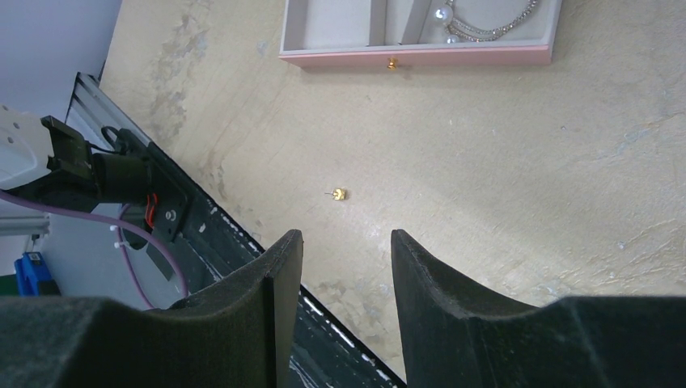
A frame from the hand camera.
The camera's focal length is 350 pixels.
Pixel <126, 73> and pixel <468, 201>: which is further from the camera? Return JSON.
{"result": "pixel <126, 73>"}
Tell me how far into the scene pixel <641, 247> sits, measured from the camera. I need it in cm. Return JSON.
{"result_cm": 20.5}
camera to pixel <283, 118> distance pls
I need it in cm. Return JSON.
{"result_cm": 35.6}
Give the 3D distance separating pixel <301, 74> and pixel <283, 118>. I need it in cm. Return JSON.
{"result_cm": 4.6}
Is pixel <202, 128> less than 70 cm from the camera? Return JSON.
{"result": true}
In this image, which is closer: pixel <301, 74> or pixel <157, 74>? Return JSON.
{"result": "pixel <301, 74>"}
